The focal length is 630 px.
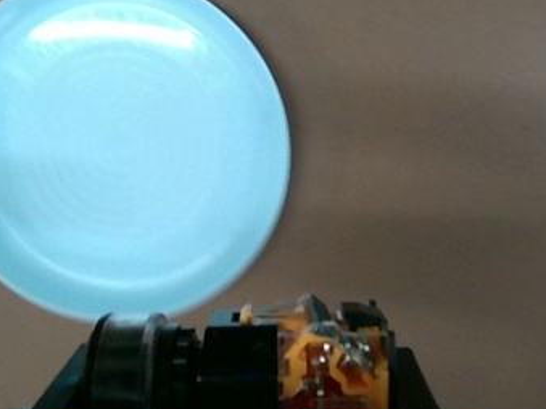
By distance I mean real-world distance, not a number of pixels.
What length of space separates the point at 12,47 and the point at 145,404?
0.814ft

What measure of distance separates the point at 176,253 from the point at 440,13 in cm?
19.3

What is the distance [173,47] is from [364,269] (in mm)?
161

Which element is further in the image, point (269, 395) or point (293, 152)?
point (293, 152)

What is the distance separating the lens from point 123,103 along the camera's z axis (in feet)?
1.082

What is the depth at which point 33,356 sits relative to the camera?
14.54 inches

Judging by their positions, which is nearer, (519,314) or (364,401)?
(364,401)

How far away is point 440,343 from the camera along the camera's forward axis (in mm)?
367

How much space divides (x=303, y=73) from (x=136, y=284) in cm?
14.8

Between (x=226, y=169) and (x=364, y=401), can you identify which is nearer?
(x=364, y=401)

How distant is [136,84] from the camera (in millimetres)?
327

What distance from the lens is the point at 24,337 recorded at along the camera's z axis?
1.203ft

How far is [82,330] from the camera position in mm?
366

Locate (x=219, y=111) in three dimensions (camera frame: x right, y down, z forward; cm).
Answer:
(-2.8, -4.9, 32.9)

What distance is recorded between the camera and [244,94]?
32.3 cm

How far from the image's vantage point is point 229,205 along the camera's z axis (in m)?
0.339

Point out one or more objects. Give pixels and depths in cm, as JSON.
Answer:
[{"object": "orange switch", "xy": [319, 400], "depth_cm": 13.6}, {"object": "pale blue plate", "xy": [110, 142], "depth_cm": 33.5}]

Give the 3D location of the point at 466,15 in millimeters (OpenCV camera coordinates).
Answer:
(103, -101, 323)
